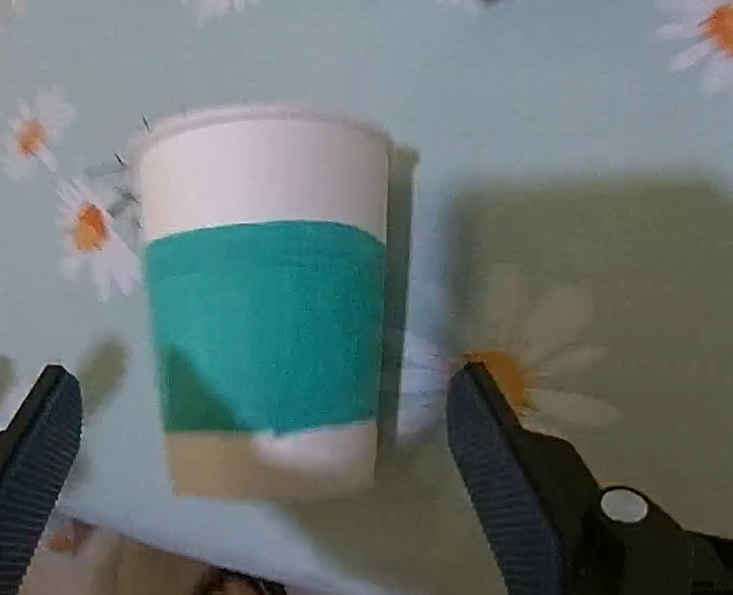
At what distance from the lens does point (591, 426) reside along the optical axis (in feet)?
0.545

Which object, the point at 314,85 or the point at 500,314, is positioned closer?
the point at 500,314

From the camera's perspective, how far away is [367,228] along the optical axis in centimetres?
16.1

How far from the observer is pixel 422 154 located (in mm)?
203

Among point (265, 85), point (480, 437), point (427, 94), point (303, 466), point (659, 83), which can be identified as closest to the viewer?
point (480, 437)

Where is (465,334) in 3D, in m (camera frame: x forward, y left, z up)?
(0.185, -0.028, -0.011)

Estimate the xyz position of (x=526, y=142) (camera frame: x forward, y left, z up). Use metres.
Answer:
(0.190, -0.049, 0.045)

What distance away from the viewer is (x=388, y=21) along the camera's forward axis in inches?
8.59

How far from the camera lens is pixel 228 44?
0.246 m

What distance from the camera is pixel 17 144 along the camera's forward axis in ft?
0.946

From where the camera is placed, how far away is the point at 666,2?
17.9 centimetres

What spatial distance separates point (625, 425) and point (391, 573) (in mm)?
76

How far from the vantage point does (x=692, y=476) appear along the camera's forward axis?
153mm

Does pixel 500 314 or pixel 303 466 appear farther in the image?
pixel 500 314

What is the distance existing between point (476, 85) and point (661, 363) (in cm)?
10.3

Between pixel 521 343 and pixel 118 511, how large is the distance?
15.1 centimetres

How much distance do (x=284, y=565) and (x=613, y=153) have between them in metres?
0.156

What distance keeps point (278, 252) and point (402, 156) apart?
75mm

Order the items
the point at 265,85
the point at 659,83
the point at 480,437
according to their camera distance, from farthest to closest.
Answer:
the point at 265,85, the point at 659,83, the point at 480,437

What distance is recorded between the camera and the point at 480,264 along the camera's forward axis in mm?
188

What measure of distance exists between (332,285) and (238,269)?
0.022 metres

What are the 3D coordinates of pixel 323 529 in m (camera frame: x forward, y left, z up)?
(0.188, 0.011, -0.069)

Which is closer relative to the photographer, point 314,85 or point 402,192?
point 402,192
